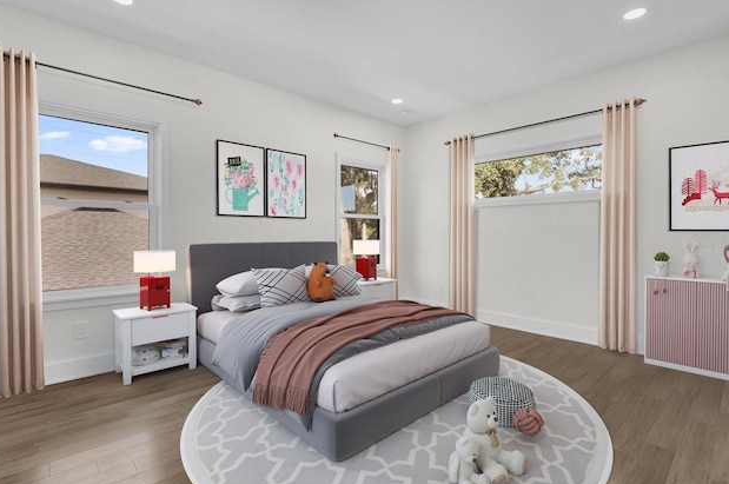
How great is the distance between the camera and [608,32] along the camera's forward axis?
317 centimetres

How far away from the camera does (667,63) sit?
3.56 m

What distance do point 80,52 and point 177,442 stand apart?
122 inches

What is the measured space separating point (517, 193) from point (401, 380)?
3.38 metres

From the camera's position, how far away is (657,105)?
3.62 m

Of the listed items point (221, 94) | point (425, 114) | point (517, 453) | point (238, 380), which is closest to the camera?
point (517, 453)

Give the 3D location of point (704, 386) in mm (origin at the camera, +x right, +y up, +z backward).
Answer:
(2635, -1122, -2955)

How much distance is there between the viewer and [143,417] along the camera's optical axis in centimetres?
242

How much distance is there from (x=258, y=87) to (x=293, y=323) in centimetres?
281

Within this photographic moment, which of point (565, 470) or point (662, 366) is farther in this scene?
point (662, 366)

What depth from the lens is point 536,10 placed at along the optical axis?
2841 mm

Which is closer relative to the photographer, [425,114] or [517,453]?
[517,453]

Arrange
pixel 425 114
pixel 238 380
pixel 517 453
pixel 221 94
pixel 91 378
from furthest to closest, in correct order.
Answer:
pixel 425 114, pixel 221 94, pixel 91 378, pixel 238 380, pixel 517 453

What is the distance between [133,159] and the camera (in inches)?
137

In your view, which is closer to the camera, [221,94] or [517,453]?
[517,453]

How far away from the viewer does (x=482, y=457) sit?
183cm

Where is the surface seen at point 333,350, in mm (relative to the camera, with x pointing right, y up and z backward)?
(-176, -619, -2161)

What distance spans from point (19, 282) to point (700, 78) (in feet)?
19.2

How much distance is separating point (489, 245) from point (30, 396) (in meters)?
4.77

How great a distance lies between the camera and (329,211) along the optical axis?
4881 mm

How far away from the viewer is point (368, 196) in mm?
5582

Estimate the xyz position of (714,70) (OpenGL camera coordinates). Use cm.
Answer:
(307, 151, -333)

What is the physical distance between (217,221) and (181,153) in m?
0.74
